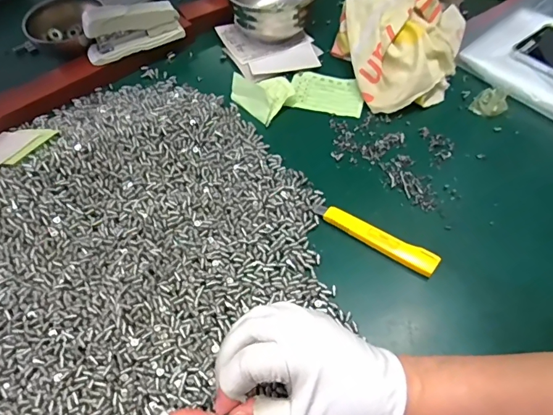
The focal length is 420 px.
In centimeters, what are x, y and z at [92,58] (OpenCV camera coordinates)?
(-23.4, -18.6, 53.8)

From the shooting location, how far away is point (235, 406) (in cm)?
23.9

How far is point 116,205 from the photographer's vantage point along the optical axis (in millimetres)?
421

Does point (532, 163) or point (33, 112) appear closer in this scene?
point (532, 163)

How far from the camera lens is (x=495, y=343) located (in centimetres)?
34.5

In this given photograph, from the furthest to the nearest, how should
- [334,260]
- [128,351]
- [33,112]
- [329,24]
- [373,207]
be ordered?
[329,24] > [33,112] > [373,207] > [334,260] > [128,351]

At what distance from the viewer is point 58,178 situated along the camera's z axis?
42.3 cm

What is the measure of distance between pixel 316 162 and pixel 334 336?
0.24 meters

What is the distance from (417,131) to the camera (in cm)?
49.3

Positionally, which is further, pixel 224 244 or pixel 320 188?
pixel 320 188

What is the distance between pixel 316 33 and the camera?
2.015ft

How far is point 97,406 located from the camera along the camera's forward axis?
0.983 ft

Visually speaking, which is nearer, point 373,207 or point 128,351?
point 128,351

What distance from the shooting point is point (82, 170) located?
0.43 m

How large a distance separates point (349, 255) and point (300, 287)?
0.06 meters

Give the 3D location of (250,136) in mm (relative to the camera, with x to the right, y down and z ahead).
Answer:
(-31, -79, 491)

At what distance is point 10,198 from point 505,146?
0.52 meters

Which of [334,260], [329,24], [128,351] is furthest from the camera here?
[329,24]

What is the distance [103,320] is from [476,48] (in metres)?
0.58

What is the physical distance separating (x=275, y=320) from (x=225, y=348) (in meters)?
0.04

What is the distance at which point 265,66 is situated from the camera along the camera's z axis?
559 millimetres

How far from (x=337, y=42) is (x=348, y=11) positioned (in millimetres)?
39

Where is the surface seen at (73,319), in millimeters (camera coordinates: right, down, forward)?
(-177, 97, 341)
